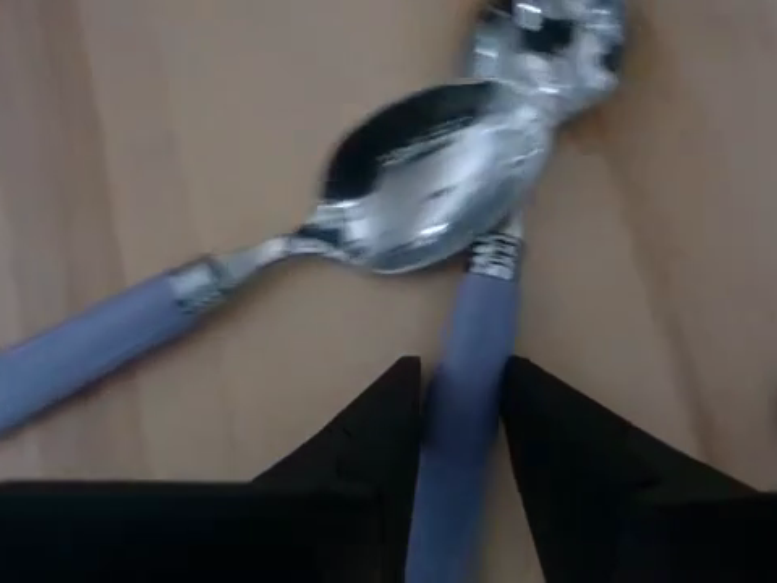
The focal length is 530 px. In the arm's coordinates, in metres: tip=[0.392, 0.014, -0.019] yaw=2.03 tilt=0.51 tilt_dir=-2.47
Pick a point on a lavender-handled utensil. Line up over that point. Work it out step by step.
Lavender-handled utensil: pixel (462, 407)
Going straight down, the gripper lands at: (472, 388)
Error right in the image ≈ -0.001 m
Error up in the image ≈ -0.003 m
Image right, in the arm's axes = (cos(yaw), sin(yaw)) = (cos(2.03), sin(2.03)) = (-0.443, 0.896)
Image up, in the arm's axes = (-sin(yaw), cos(yaw)) = (-0.896, -0.443)
Move = error right · image right + error up · image up = -0.001 · (-0.443, 0.896) + (-0.003) · (-0.896, -0.443) = (0.003, 0.000) m
New position = tip + move = (0.392, 0.014) + (0.003, 0.000) = (0.395, 0.014) m
Distance to move = √(0.003² + 0.000²) = 0.003 m
Lined up already (within 0.02 m)? 0.003 < 0.02, so yes
